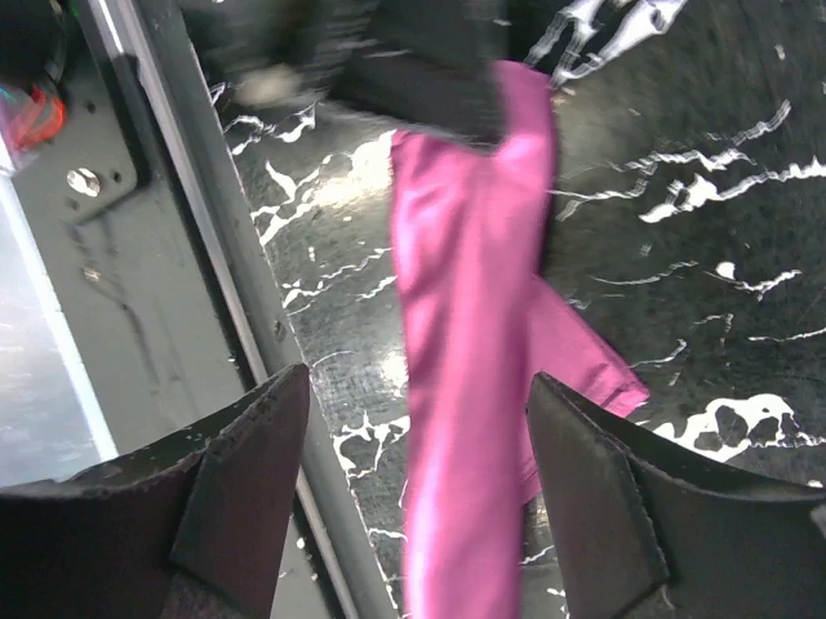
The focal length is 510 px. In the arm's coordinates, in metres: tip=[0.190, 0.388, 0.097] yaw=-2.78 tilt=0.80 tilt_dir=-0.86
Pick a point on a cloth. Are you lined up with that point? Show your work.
Cloth: at (485, 325)
Going straight down, the gripper lands at: (456, 349)
Gap right in the image ≈ 0.010 m
Gap up in the image ≈ 0.009 m
Image right, in the arm's axes = (cos(yaw), sin(yaw)) = (cos(-2.78), sin(-2.78)) = (-0.935, -0.354)
Image up, in the arm's axes = (-sin(yaw), cos(yaw)) = (0.354, -0.935)
Move = gap right · image right + gap up · image up = 0.010 · (-0.935, -0.354) + 0.009 · (0.354, -0.935) = (-0.006, -0.012) m
New position = tip + move = (0.190, 0.388) + (-0.006, -0.012) = (0.184, 0.376) m
Length of the move = √((-0.006)² + (-0.012)²) = 0.013 m
Lined up (within 0.02 m)? 0.013 < 0.02, so yes
